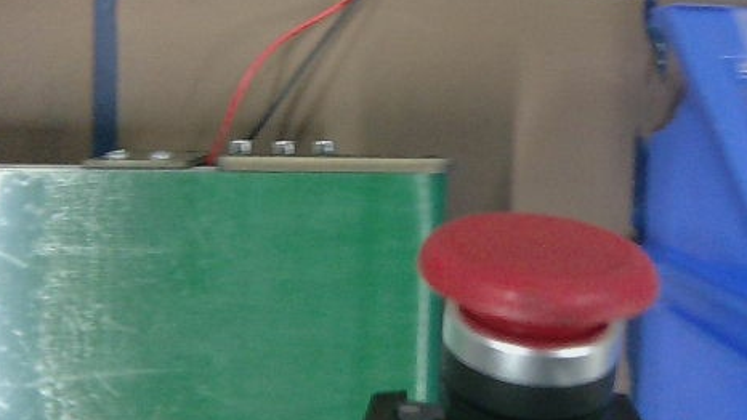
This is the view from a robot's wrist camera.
Q1. I need the width of the red button.
A1. 1.6 in.

